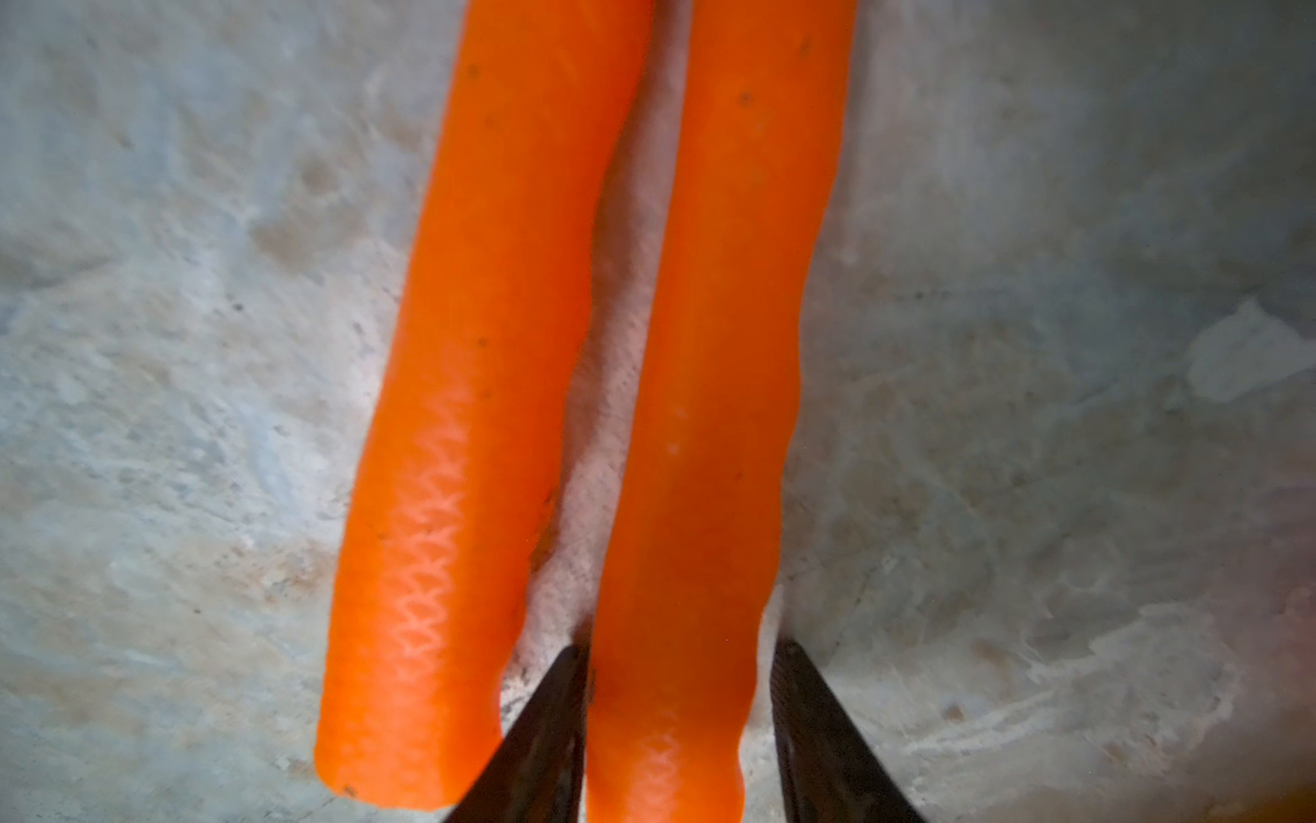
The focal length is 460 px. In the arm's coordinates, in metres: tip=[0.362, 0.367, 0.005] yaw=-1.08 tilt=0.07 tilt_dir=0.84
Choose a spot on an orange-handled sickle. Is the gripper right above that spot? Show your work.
Orange-handled sickle: at (454, 601)
Where the gripper would land: (673, 670)
Gap right in the picture ~ -0.030 m
Gap up in the picture ~ 0.034 m
Picture right, in the arm's axes = (cos(yaw), sin(yaw)) = (cos(-1.08), sin(-1.08)) = (0.471, -0.882)
Picture up, in the arm's axes = (-sin(yaw), cos(yaw)) = (0.882, 0.471)
Move = gap right * picture right + gap up * picture up = -0.030 * (0.471, -0.882) + 0.034 * (0.882, 0.471) = (0.016, 0.042) m
Goal = tip + move = (0.362, 0.367) + (0.016, 0.042) = (0.378, 0.409) m
Distance to move = sqrt(0.016**2 + 0.042**2) = 0.045 m
Lined up (within 0.02 m)? 0.045 >= 0.02, so no
